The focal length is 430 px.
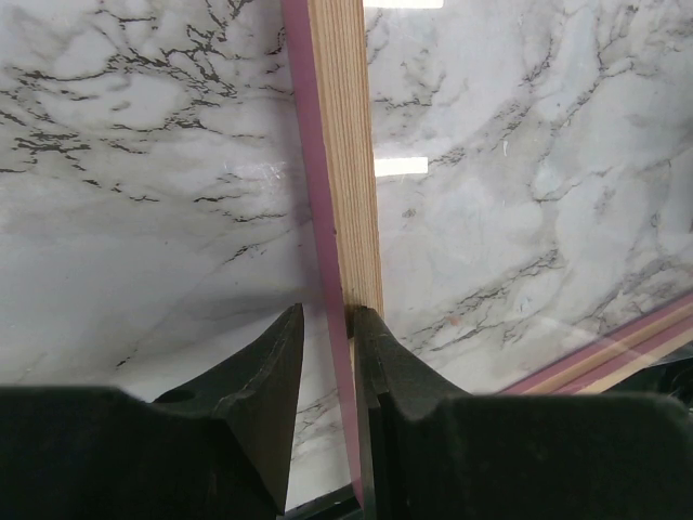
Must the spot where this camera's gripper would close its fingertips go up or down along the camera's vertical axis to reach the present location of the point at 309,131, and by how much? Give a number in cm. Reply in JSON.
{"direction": "up", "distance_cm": 5.8}

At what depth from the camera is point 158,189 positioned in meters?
0.12

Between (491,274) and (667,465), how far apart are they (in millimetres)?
181

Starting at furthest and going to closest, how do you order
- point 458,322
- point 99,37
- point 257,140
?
1. point 458,322
2. point 257,140
3. point 99,37

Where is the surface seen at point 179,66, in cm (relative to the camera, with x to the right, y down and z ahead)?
(-4.5, -5.3, 11.1)

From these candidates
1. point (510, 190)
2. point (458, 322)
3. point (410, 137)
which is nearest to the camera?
point (410, 137)

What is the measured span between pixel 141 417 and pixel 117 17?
103mm

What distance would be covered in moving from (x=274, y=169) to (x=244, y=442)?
9.0 cm

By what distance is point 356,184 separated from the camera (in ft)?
0.42

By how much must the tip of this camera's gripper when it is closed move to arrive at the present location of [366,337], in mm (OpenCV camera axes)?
(11, 0, -38)

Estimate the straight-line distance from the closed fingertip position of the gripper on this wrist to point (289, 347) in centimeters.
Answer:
3.4

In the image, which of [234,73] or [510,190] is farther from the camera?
[510,190]

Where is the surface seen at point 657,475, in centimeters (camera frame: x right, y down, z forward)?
(2.3, 1.5, 3.1)

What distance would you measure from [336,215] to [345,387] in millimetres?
83

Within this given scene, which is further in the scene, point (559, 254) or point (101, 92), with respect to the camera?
point (559, 254)

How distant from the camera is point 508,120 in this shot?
0.560 ft

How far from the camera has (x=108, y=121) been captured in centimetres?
10.9

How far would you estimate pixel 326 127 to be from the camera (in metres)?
0.12

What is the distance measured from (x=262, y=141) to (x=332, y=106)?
27mm

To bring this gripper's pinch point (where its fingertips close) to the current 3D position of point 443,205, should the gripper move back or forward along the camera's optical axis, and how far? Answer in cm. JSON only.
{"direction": "forward", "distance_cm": 2.4}

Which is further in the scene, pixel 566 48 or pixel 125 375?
pixel 566 48

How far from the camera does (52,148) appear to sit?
4.18 inches

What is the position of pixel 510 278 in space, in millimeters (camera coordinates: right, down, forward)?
(82, 7, 215)

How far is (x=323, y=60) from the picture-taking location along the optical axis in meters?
0.11

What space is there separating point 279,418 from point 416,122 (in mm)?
109

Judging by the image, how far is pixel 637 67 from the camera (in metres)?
0.19

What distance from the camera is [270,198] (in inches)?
5.45
